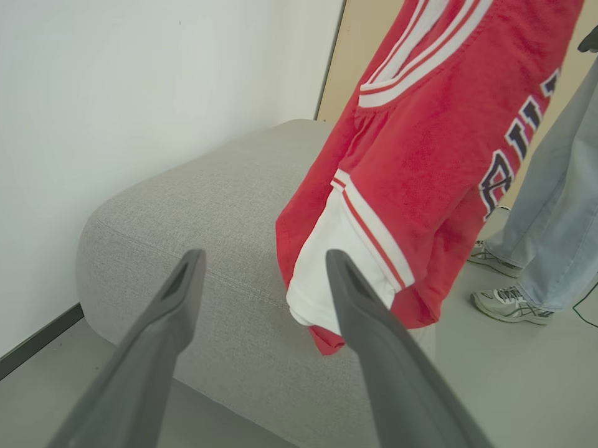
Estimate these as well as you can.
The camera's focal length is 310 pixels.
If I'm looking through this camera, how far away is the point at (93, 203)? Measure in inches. about 21.8 inches
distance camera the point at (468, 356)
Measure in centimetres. about 81.1 centimetres
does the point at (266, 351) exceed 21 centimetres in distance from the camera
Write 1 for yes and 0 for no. 1
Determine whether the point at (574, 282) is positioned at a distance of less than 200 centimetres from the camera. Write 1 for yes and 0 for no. 1
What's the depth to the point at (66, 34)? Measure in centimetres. about 38.7 centimetres
